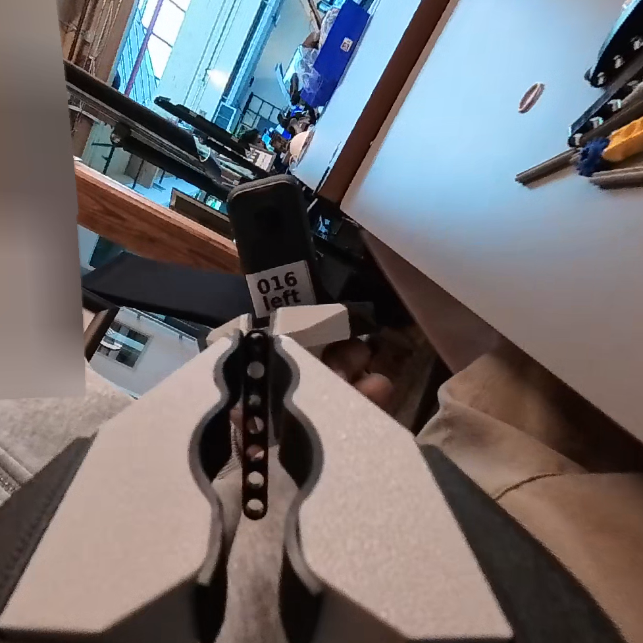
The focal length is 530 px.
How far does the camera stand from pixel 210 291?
51.99 inches

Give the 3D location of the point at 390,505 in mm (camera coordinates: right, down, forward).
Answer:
(10, 29, 80)

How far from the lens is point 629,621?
0.15 metres

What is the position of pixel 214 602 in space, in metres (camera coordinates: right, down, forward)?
(-0.015, 0.040, 0.069)

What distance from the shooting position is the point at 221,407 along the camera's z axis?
0.328 feet

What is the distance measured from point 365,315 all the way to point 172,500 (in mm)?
183

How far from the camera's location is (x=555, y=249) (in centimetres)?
22.3

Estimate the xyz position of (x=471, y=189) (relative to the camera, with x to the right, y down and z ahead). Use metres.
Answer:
(0.084, -0.074, 0.340)

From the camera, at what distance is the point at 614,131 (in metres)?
0.23

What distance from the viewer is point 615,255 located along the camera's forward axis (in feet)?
0.62

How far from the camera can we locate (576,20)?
0.32 m

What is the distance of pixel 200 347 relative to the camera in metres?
4.42

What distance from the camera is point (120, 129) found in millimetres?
870
